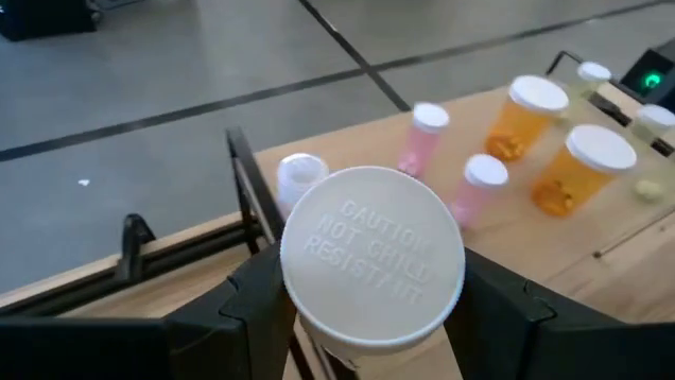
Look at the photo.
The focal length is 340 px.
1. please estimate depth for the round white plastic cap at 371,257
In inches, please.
3 in
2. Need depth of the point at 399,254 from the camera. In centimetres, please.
8 cm
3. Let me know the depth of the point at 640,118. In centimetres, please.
29 cm
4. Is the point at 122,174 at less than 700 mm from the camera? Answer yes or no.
no
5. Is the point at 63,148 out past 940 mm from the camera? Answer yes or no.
yes
